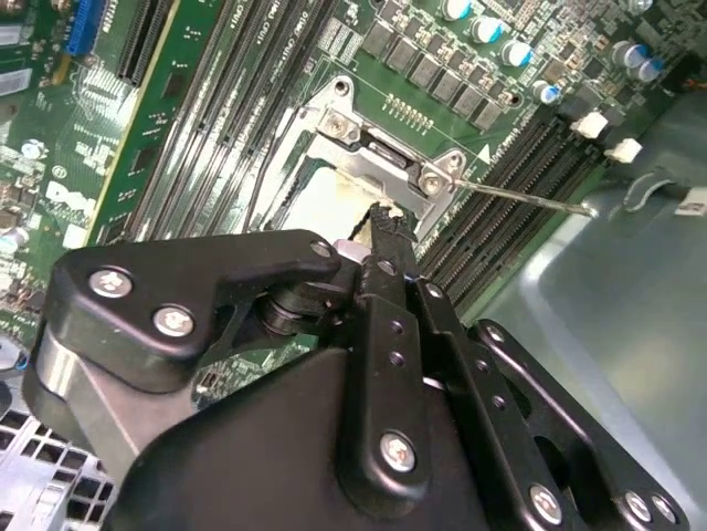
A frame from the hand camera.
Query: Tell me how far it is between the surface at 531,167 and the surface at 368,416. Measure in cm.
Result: 15.5 cm.
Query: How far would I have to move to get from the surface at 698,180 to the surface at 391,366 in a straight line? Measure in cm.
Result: 14.9 cm.
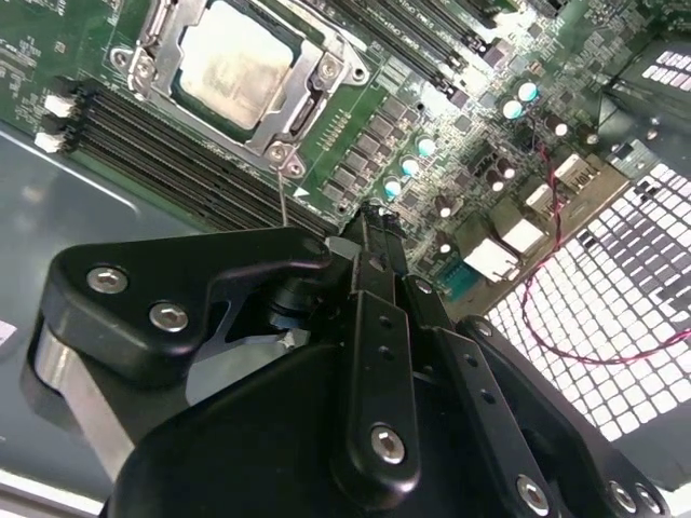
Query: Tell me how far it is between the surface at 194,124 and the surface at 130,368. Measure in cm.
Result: 16.8 cm.
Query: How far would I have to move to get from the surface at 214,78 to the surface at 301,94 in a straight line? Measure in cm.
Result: 3.9 cm.
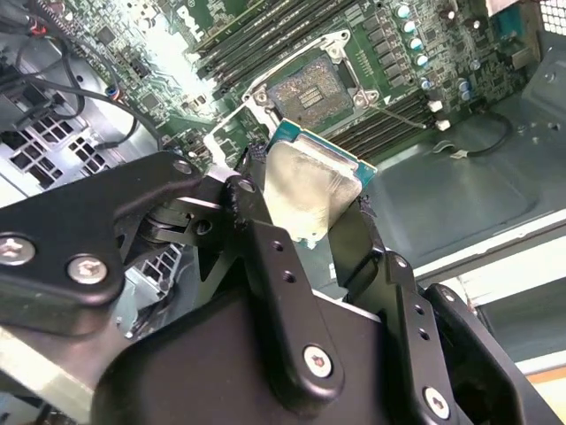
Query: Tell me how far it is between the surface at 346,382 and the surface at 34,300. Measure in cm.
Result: 5.7 cm.
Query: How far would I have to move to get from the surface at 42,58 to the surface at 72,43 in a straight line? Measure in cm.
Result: 3.3 cm.
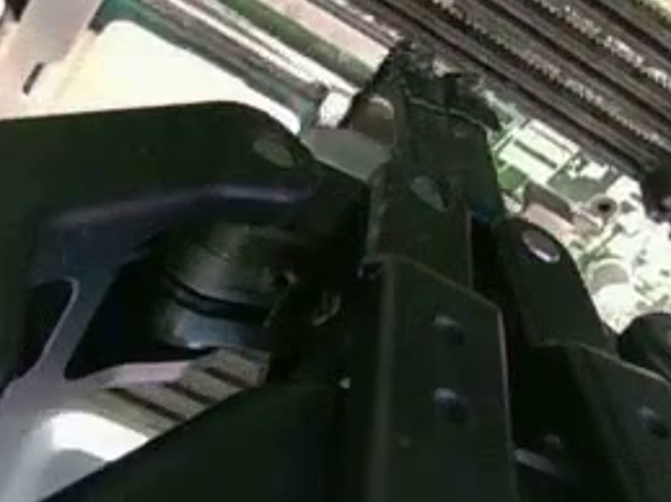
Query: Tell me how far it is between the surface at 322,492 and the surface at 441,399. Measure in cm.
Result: 1.3 cm.
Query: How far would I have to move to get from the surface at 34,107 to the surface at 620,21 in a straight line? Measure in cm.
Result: 10.3 cm.
